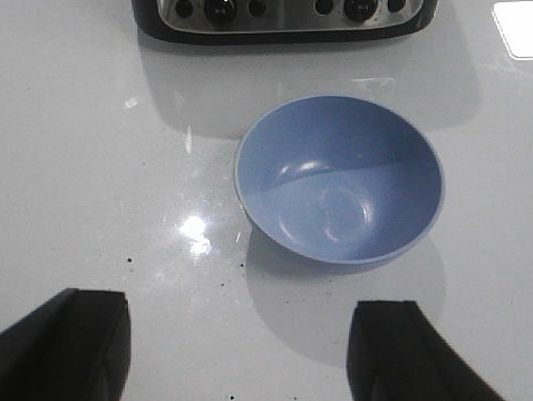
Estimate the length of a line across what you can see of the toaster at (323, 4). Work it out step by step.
Physical size ≈ 25.1 cm
Edges: (133, 4), (436, 4)
Apparent size = 436 − 133 = 303 px
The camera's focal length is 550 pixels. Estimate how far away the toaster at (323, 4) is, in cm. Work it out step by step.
Distance from the camera = focal length × physical size ÷ apparent size = 550 × 25.1 ÷ 303 = 45.6 cm
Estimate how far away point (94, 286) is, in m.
0.37
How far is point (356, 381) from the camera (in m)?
0.10
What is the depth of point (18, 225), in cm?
39.2
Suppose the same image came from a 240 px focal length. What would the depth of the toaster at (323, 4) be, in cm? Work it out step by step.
Distance from the camera = focal length × physical size ÷ apparent size = 240 × 25.1 ÷ 303 = 19.9 cm
